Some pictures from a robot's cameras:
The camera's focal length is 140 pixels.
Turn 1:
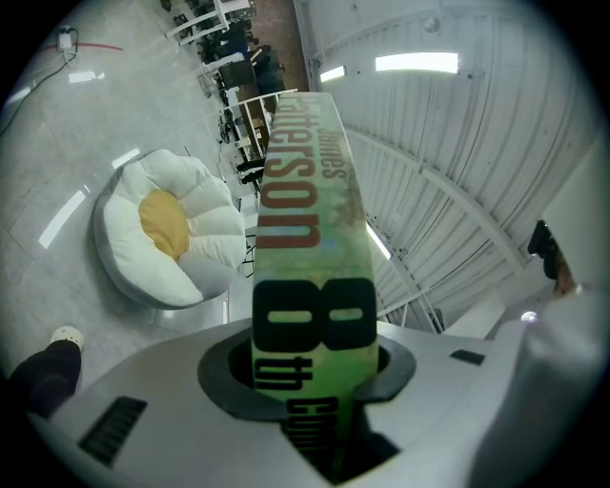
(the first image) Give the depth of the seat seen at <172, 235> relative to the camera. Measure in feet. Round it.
Depth: 2 feet.
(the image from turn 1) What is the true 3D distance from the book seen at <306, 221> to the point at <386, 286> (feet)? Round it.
Straight line: 15 feet.
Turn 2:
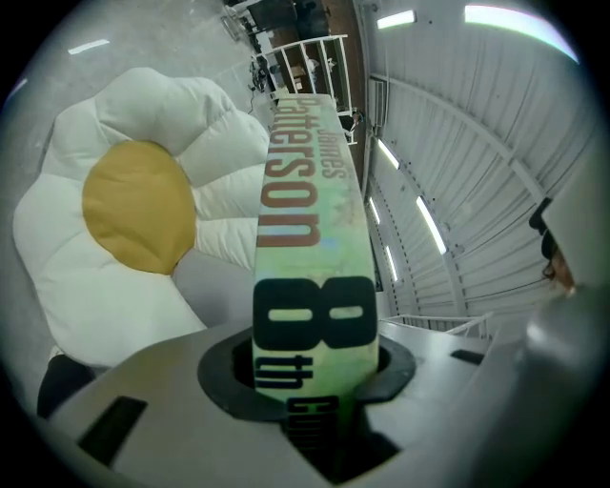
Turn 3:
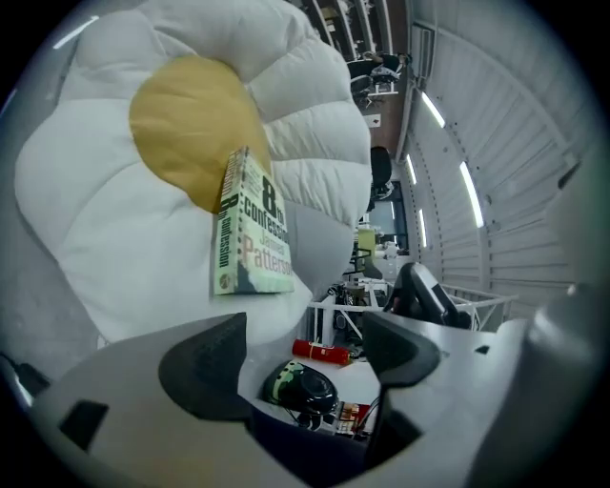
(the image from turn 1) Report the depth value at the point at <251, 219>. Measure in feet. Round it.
Approximately 7 feet.
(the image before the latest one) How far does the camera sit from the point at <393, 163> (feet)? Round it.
Roughly 10 feet.
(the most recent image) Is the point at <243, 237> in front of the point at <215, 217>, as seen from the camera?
Yes
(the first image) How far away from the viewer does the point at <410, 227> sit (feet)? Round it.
Its depth is about 8 feet.
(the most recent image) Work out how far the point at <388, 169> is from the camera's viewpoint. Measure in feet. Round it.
It's about 4 feet away.
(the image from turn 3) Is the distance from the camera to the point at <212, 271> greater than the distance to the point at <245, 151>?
No
